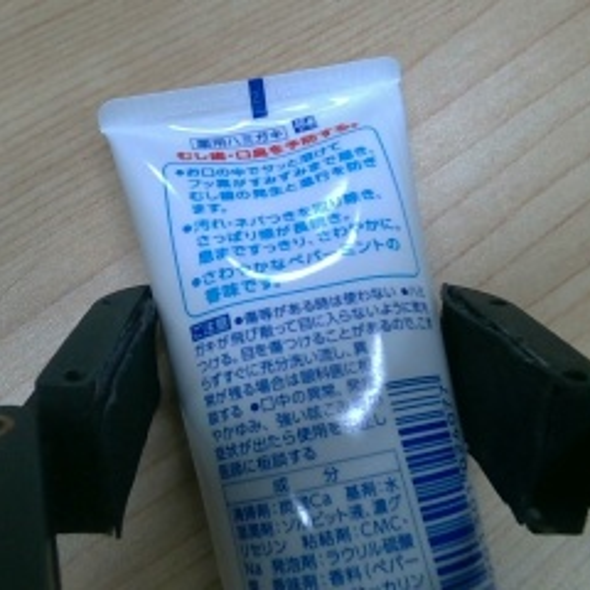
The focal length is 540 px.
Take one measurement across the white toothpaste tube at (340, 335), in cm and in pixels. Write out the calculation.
Physical size ≈ 3.9 cm
Edge pixels: (176, 365), (435, 318)
Apparent size = √((435 − 176)² + (365 − 318)²) = 263 px
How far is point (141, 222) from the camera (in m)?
0.10
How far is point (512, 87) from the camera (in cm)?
11.7
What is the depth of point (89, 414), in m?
0.07
